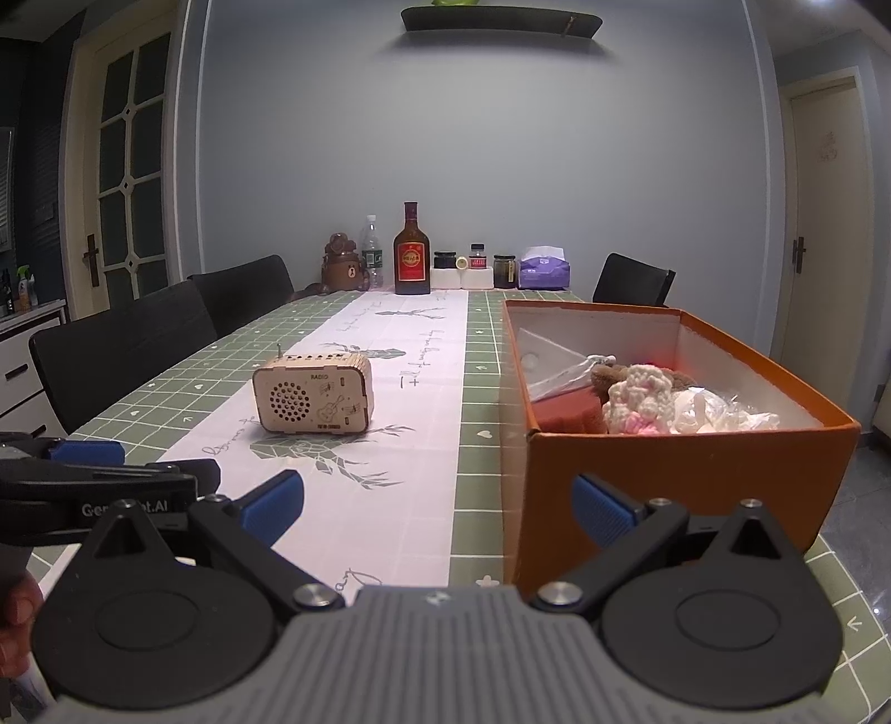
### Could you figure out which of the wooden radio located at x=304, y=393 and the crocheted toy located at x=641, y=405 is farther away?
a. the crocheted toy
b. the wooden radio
b.

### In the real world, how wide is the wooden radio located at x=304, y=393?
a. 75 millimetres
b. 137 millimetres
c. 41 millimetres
a.

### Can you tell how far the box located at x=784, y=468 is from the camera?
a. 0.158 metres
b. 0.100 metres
a.

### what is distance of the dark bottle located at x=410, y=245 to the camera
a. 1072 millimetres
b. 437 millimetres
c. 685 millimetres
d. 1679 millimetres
a.

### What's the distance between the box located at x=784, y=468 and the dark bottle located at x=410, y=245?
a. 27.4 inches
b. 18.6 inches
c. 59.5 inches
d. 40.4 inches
d.

